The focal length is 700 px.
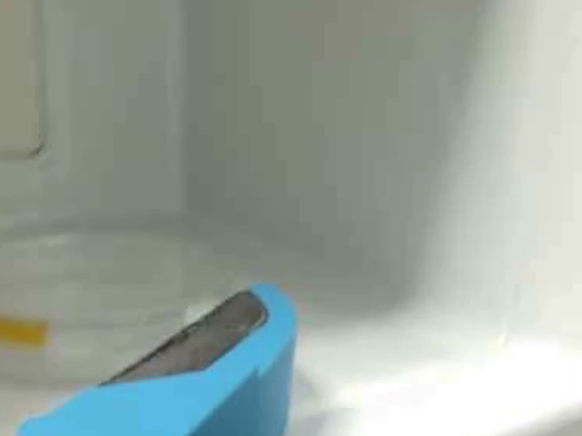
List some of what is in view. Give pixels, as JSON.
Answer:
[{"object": "clear petri dish", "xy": [90, 289]}]

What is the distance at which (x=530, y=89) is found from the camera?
22.3cm

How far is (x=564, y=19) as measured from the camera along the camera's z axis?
8.34 inches

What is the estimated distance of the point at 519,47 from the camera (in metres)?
0.225

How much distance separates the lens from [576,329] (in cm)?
21.8

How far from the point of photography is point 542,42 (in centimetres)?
21.9

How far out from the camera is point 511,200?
23.4 centimetres

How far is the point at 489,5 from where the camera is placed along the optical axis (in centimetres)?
23.2

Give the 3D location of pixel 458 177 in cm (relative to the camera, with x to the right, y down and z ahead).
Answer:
(5.7, -1.4, 25.0)

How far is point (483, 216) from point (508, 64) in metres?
0.049

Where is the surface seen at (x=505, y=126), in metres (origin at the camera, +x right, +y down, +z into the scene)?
(0.067, -0.029, 0.232)

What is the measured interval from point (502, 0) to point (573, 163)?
0.056 meters

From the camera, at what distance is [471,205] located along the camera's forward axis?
24.7cm

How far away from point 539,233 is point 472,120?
0.143 feet
